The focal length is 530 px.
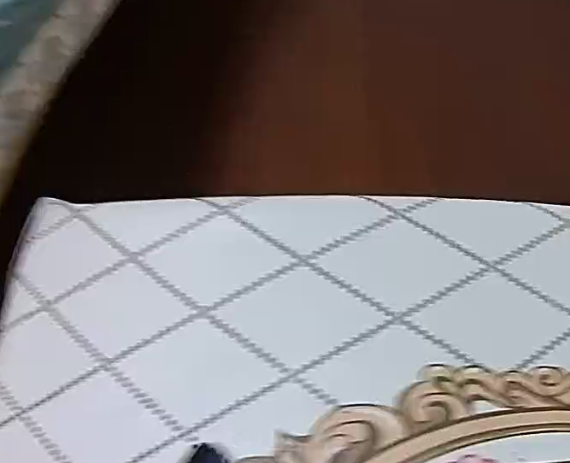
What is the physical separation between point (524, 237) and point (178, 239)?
205mm

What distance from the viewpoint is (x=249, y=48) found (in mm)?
1143

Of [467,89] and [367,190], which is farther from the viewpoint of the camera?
[467,89]

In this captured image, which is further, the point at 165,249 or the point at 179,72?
the point at 179,72

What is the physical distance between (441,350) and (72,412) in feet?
0.66

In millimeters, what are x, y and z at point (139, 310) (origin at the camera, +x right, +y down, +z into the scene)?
(-84, 42, 288)

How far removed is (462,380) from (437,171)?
691mm

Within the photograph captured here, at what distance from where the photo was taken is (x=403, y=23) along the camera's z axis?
1157 mm

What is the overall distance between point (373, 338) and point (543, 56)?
1.07 metres

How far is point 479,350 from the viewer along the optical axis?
249 millimetres

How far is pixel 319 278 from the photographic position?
28.5 centimetres

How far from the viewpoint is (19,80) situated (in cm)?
46.9

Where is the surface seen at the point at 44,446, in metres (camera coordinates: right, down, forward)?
(-0.138, 0.108, 0.249)

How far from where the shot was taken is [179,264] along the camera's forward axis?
0.991 feet

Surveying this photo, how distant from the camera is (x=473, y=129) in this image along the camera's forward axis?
93.8 centimetres

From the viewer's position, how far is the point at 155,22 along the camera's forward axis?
126.1cm

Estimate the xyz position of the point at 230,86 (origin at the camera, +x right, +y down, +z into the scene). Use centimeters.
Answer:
(-12.3, -30.1, 106.9)

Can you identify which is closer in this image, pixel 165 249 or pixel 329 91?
pixel 165 249

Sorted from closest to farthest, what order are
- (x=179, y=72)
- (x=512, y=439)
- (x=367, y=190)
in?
(x=512, y=439)
(x=367, y=190)
(x=179, y=72)

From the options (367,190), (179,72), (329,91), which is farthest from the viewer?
(179,72)

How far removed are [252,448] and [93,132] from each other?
37.21 inches

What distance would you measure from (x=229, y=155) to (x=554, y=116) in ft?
2.11

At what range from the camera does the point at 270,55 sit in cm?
112.0
